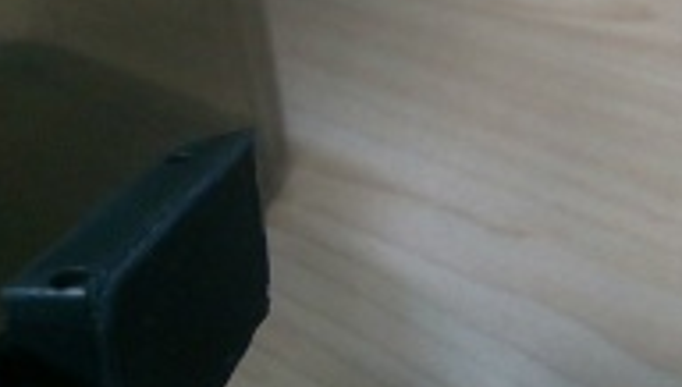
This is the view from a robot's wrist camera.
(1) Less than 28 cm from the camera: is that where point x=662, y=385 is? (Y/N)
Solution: Y
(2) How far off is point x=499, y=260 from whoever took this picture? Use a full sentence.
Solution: The z-distance from the camera to point x=499, y=260 is 18.6 cm.
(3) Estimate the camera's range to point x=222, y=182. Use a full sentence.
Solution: The range from the camera to point x=222, y=182 is 8.5 cm.
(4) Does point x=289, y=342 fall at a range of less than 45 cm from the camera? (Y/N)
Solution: Y
